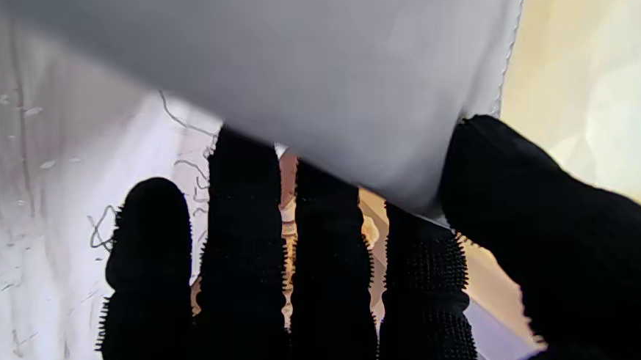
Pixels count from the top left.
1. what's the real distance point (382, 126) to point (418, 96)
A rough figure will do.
1 centimeter
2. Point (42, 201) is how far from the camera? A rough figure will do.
19 centimeters
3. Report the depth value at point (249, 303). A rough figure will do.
8 centimeters
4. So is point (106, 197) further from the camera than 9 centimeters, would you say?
yes
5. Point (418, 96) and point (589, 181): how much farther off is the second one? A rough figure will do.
28 centimeters
